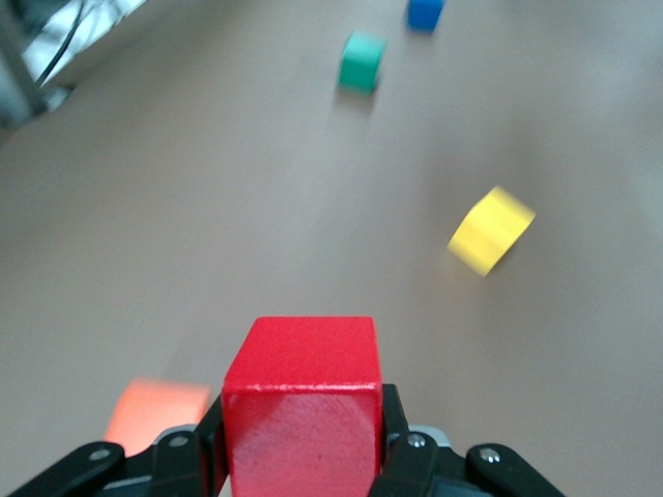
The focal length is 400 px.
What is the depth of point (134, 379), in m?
0.289
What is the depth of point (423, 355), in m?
0.334
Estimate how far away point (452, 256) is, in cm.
39.9
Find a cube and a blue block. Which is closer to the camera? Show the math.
Cube: pixel (365, 49), depth ~ 50.8 cm
Blue block: pixel (427, 21), depth ~ 65.8 cm
Compare the depths: 50.8 < 65.8
Closer: cube
